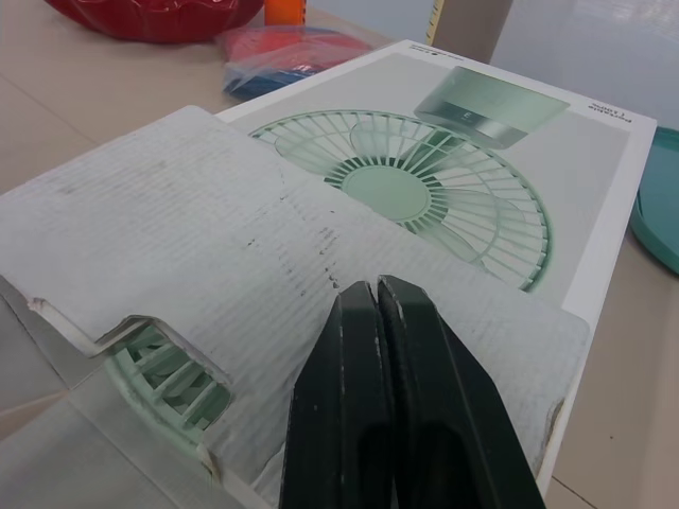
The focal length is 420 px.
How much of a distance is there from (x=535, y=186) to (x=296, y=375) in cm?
11.2

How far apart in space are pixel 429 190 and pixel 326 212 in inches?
1.56

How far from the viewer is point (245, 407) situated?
0.269 feet

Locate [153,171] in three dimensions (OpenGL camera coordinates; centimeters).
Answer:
(-5.8, 2.6, -12.8)

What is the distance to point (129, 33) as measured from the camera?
1.222 ft

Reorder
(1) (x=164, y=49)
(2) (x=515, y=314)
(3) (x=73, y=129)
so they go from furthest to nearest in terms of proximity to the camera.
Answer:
(1) (x=164, y=49) → (3) (x=73, y=129) → (2) (x=515, y=314)

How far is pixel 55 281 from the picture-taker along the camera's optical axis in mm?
99

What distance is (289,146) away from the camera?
0.15 m

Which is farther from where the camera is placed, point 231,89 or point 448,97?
point 231,89

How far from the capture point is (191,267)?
10.5 cm

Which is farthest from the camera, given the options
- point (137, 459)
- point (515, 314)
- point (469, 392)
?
point (137, 459)

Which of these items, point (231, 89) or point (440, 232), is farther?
point (231, 89)

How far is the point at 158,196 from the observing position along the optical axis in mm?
121

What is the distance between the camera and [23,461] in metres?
0.14

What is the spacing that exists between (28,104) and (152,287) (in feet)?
1.00

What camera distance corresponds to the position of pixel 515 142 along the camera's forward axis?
169 mm

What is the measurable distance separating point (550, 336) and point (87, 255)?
11.7 centimetres

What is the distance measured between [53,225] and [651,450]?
0.23 metres

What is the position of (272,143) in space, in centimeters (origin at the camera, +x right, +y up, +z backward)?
(-2.5, 4.1, -15.2)

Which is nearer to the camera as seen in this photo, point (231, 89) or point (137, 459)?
point (137, 459)

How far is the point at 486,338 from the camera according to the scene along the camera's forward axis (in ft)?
0.32

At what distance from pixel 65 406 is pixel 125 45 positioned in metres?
0.37

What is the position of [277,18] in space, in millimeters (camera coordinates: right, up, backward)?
(-61, 229, -400)
